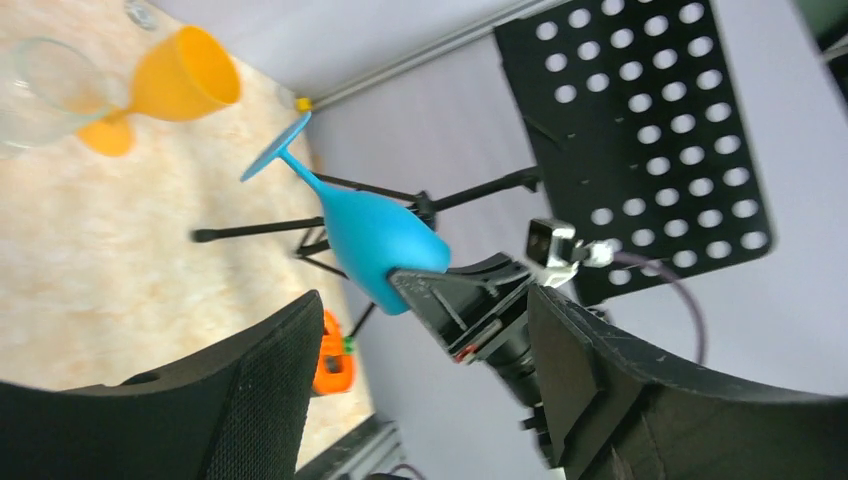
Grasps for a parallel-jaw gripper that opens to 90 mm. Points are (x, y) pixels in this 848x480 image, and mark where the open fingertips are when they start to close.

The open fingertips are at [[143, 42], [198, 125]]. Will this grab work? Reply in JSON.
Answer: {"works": true}

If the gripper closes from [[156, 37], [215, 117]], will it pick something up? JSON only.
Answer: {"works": true}

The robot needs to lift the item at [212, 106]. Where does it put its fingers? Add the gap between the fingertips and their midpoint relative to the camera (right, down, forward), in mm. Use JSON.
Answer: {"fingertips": [[156, 37], [214, 118]], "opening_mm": 90, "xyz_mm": [-257, -169, 452]}

